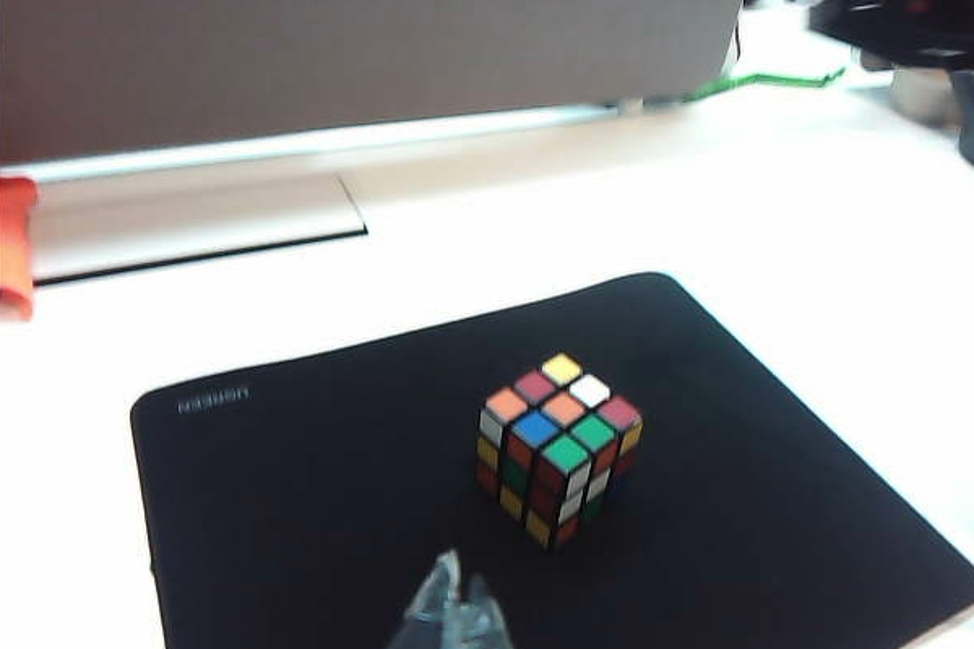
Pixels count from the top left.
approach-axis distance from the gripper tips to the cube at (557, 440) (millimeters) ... 201
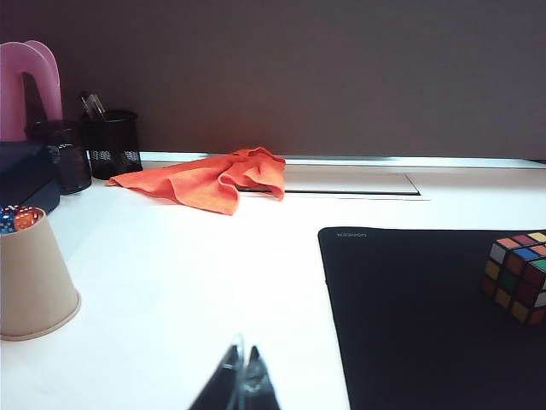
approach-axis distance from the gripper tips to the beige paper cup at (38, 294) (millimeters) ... 183
